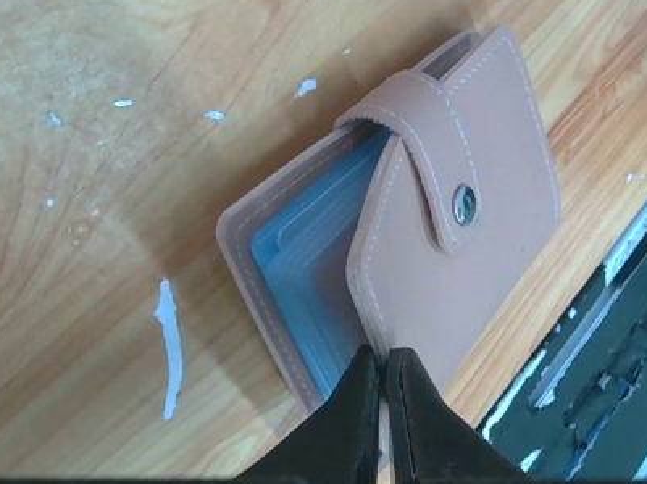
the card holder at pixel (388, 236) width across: 6.5 centimetres
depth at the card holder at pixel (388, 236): 14.6 centimetres
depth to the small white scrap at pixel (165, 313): 16.0 centimetres
